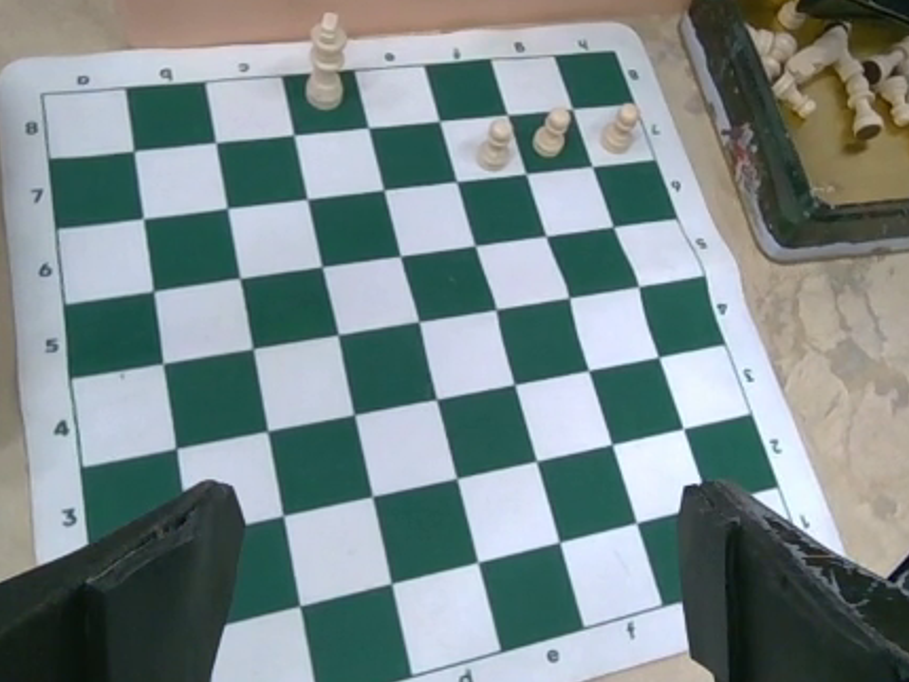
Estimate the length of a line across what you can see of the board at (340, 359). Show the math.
Actual size ≈ 33.4 cm
Endpoints: (29, 454), (722, 243)
Apparent size = sqrt((722 - 29)^2 + (454 - 243)^2) = 724 px
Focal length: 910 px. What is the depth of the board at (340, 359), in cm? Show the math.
Distance = focal length * actual size / apparent size = 910 * 33.4 / 724 = 42.0 cm
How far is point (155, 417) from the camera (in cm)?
37.3
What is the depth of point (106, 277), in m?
0.391
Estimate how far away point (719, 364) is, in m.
0.445
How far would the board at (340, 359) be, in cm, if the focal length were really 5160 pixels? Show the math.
Distance = focal length * actual size / apparent size = 5160 * 33.4 / 724 = 238.0 cm
